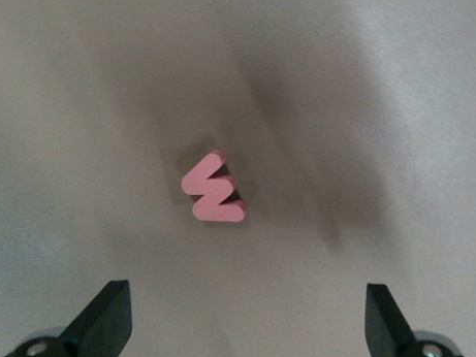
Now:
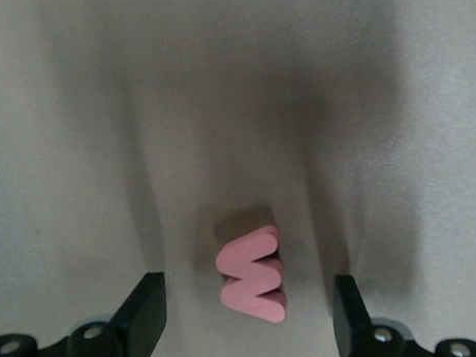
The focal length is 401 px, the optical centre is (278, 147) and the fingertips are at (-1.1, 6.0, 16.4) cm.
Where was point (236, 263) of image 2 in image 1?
[197, 183]
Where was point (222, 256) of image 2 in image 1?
[185, 181]
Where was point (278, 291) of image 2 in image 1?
[235, 198]
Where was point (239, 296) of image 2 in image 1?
[205, 208]
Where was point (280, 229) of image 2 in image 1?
[224, 150]
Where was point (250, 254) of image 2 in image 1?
[205, 173]
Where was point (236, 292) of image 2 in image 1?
[203, 206]
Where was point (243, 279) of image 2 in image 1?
[205, 195]
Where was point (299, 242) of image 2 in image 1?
[241, 157]
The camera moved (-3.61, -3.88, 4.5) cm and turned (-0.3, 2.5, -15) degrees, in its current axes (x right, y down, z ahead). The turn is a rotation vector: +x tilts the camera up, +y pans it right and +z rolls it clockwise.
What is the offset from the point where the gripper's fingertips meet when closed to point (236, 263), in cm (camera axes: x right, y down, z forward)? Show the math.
In image 1: (197, 183)
Lens distortion: small
Without the rotation = (197, 183) rotated by (0.3, -2.5, 15) degrees = (172, 157)
Shift in y = 157 - 263 = -106 px
Pixels from centre = 157 - 147 = 10 px
Depth = (focal length · move down - pixels from centre · move ahead) / shift = (401 · (-3.88) - 10 · 4.5) / (-106) = (-1555.88 - 45) / (-106) = -1600.88 / (-106) = 15.1 cm
Right of the camera = (x - centre x) · depth / focal length = (236 - 278) · 15.1 / 401 = -1.6 cm
Down from the camera = (y - centre y) · depth / focal length = (263 - 147) · 15.1 / 401 = 4.4 cm
From the fingertips = (right, down, depth) - fingertips = (-1.6, 4.4, 15.1) - (-1.1, 6.0, 16.4) = (-0.5, -1.6, -1.3) cm
Would the fingertips close on that exact spot? maybe
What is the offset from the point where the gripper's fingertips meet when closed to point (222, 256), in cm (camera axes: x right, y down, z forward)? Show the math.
In image 1: (185, 181)
Lens distortion: small
Without the rotation = (185, 181) rotated by (0.3, -2.5, 15) degrees = (161, 151)
Shift in y = 151 - 256 = -105 px
Pixels from centre = 151 - 147 = 4 px
Depth = (focal length · move down - pixels from centre · move ahead) / shift = (401 · (-3.88) - 4 · 4.5) / (-105) = (-1555.88 - 18) / (-105) = -1573.88 / (-105) = 15.0 cm
Right of the camera = (x - centre x) · depth / focal length = (222 - 278) · 15.0 / 401 = -2.1 cm
Down from the camera = (y - centre y) · depth / focal length = (256 - 147) · 15.0 / 401 = 4.1 cm
From the fingertips = (right, down, depth) - fingertips = (-2.1, 4.1, 15.0) - (-1.1, 6.0, 16.4) = (-1.0, -1.9, -1.4) cm
Would the fingertips close on that exact spot? no
